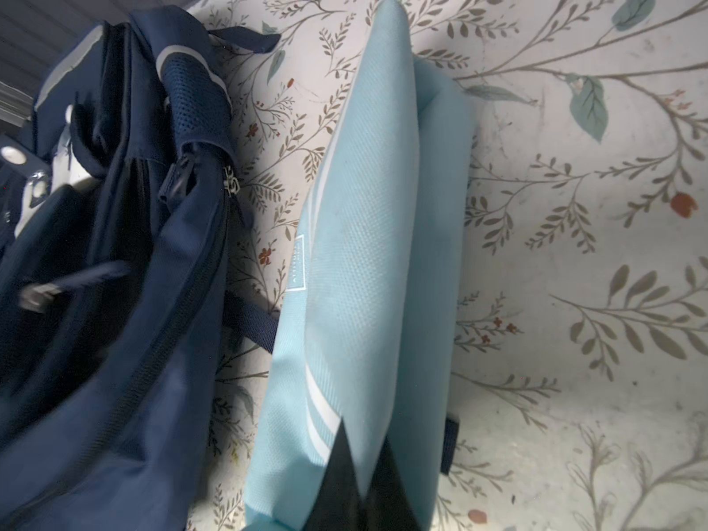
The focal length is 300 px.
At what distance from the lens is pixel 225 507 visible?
0.21 meters

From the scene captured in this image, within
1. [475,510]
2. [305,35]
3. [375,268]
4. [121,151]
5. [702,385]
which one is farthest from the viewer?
[305,35]

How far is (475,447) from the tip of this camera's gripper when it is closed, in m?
0.09

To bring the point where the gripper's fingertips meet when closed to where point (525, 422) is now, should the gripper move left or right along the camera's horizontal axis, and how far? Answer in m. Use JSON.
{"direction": "right", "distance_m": 0.078}

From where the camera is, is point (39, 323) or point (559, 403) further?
point (39, 323)

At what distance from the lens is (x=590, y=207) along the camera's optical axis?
140 millimetres

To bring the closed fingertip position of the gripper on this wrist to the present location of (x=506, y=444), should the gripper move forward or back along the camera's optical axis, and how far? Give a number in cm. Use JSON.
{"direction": "forward", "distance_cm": 4.5}

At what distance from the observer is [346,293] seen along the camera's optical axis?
8.9 centimetres

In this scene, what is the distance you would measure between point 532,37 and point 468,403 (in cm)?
19.5

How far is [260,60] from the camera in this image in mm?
280

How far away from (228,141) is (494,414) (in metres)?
0.23

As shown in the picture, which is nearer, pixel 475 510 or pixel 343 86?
pixel 475 510

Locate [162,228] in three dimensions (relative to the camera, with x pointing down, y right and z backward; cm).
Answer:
(-2.3, -12.4, -19.8)

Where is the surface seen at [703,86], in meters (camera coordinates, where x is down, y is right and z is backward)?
(-0.075, 0.157, -0.126)

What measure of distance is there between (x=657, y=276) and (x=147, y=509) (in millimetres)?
282

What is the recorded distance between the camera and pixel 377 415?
0.262 feet

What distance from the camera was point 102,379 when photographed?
159 millimetres

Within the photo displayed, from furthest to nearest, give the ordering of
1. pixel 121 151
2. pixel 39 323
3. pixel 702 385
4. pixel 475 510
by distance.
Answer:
pixel 121 151, pixel 39 323, pixel 475 510, pixel 702 385

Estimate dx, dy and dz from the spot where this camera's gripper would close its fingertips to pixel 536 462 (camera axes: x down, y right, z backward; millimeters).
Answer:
(35, 81, -39)

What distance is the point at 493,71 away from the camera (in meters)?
0.17

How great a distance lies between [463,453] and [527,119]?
0.17 metres

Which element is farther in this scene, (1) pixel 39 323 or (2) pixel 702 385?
(1) pixel 39 323

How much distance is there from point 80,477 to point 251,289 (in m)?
0.13

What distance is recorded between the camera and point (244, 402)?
0.22 m

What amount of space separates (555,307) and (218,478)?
0.789ft

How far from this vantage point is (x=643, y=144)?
13.3 cm

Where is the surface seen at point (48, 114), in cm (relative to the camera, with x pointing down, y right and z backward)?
(-13.5, -28.9, -28.9)
